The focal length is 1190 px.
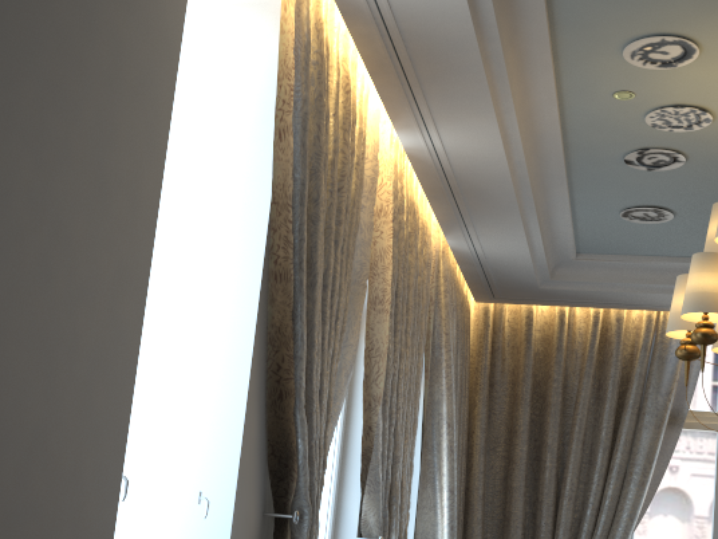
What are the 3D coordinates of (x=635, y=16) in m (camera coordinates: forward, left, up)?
(6.68, -1.50, 1.36)

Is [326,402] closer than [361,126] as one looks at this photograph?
Yes

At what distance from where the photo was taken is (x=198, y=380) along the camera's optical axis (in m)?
5.85

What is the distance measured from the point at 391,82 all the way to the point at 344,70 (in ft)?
1.10

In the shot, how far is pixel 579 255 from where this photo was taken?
11122mm

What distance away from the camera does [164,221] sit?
20.1 ft

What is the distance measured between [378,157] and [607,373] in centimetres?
454

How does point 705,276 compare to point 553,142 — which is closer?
point 705,276

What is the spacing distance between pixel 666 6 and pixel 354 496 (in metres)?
3.90

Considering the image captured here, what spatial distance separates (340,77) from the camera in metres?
6.96

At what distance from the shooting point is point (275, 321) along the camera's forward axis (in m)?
6.00

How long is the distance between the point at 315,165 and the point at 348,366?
1467 mm

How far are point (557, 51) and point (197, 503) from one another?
354 centimetres

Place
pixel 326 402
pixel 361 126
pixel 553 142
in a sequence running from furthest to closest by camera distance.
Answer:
pixel 553 142, pixel 361 126, pixel 326 402

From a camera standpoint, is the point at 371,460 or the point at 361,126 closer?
the point at 361,126

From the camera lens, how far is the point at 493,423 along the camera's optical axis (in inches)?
475

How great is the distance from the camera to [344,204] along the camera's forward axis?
6.80 m

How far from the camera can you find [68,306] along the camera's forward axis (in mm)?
3897

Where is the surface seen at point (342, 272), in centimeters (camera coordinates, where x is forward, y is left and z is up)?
(686, 10, -2)

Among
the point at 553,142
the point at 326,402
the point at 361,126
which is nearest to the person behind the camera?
the point at 326,402

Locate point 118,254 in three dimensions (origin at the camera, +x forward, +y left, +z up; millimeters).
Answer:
(4264, 868, 56)

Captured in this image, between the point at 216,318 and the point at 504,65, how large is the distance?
231 cm

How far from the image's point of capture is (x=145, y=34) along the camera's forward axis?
444 cm
